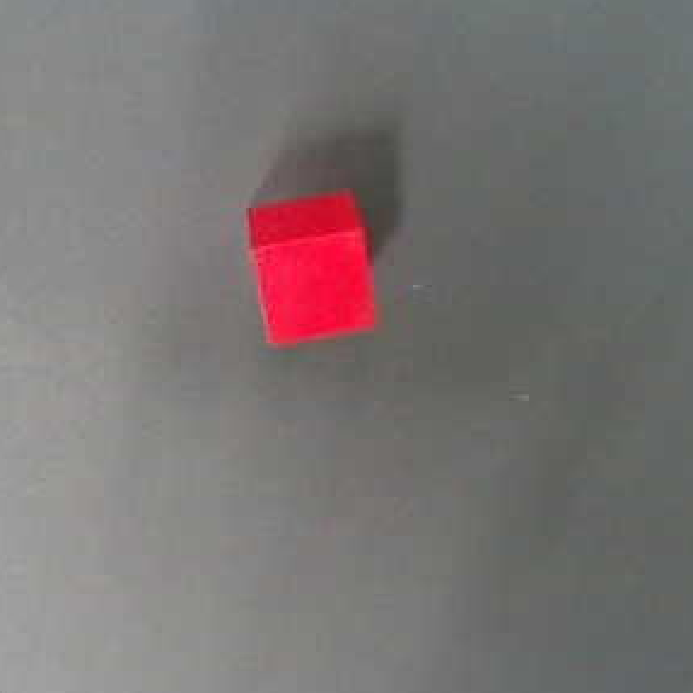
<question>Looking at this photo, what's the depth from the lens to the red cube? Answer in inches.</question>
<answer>It's 11.0 inches away.</answer>
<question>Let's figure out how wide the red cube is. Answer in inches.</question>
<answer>It's about 1.4 inches across.</answer>
